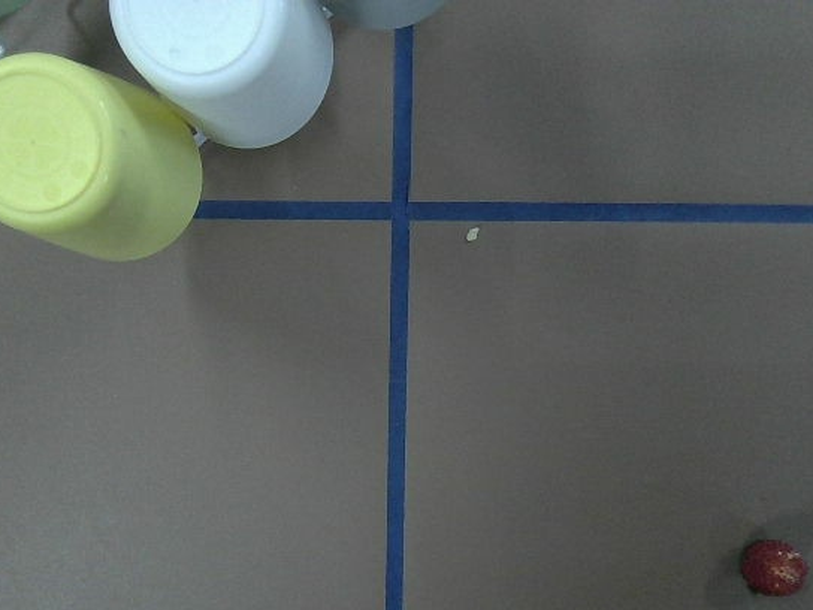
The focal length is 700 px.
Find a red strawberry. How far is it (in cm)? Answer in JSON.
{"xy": [774, 568], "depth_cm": 36.4}
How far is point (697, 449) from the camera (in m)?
0.387
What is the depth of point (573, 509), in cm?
39.4
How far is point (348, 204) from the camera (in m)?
0.375
